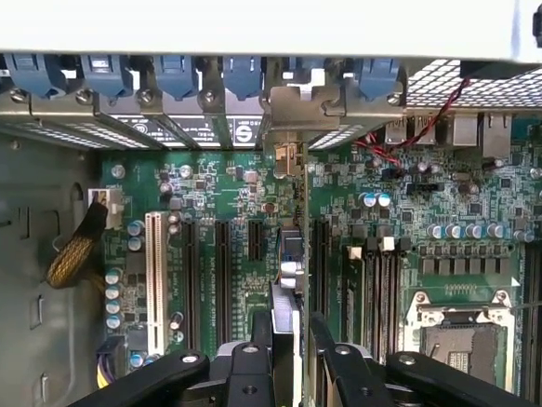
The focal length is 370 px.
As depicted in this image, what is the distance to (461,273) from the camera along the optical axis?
0.235 metres

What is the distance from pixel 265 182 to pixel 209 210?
39 millimetres

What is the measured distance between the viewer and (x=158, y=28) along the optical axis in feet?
0.249

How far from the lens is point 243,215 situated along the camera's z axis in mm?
231

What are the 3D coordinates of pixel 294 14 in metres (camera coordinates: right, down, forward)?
(0.005, -0.040, 0.078)

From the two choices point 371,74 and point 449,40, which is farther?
point 371,74

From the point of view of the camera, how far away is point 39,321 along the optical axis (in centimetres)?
16.7

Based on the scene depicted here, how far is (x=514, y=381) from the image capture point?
0.248 m

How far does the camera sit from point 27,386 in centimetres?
15.6

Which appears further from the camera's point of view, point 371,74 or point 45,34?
point 371,74

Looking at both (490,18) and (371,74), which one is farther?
(371,74)

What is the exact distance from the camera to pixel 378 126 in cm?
14.0

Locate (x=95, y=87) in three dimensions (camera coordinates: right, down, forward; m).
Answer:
(-0.052, -0.034, 0.107)

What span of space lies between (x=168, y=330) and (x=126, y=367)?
36 millimetres

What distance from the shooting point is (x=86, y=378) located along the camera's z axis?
0.693 feet

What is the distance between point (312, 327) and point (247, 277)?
0.106m

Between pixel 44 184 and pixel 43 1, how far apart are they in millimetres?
123

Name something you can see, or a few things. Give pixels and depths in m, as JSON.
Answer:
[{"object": "motherboard", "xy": [243, 196], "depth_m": 0.230}]
